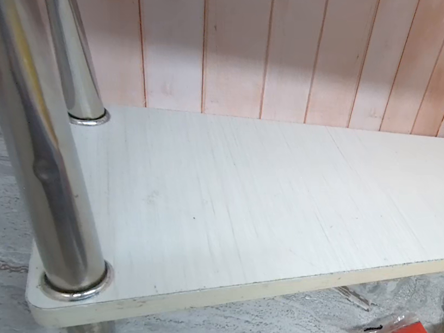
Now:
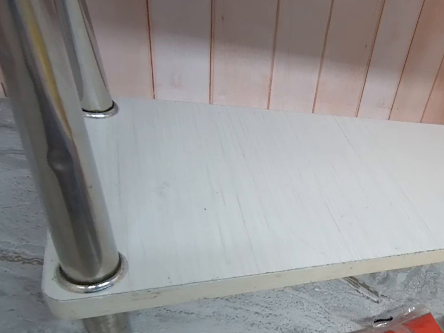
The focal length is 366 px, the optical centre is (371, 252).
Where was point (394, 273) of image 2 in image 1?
[384, 282]
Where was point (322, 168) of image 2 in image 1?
[313, 178]
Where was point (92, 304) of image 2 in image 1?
[77, 313]
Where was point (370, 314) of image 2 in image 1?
[360, 323]
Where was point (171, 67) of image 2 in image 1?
[163, 75]
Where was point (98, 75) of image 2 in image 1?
[90, 82]
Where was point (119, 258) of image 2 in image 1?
[105, 266]
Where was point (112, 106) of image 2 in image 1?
[104, 114]
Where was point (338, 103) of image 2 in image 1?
[330, 112]
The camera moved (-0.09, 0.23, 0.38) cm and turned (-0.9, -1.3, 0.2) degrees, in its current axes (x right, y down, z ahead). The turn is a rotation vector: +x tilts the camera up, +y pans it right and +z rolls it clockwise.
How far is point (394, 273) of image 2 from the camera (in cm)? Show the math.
Match in image 1: (384, 282)
Lens distortion: small
With the camera's turn undone = (384, 282) rotated by (0.9, 1.3, -0.2) degrees = (392, 276)
Shift in y = 276 − 273 = 3 px, too small to triangulate
Depth by eye ≈ 36.5 cm
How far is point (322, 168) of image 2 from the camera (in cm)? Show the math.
Match in image 1: (313, 178)
Lens distortion: small, but non-square pixels can throw off triangulation
Depth by eye ≈ 32.9 cm
